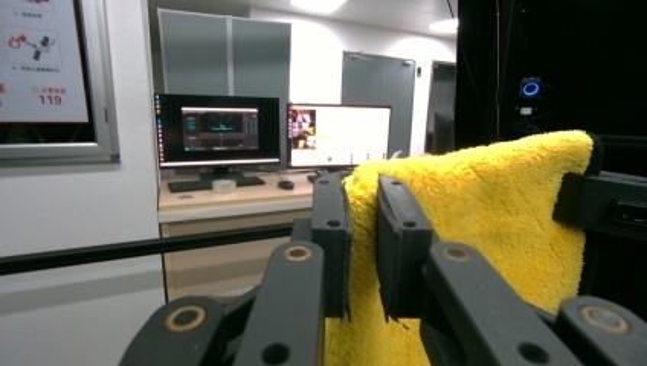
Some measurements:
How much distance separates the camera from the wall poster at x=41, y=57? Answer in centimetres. 98.5 cm
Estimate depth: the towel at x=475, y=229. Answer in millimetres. 142 mm
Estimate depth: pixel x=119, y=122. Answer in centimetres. 111.5 cm
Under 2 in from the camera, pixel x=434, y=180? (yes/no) no
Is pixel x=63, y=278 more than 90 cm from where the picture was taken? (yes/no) yes
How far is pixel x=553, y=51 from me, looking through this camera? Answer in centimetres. 133.5 cm
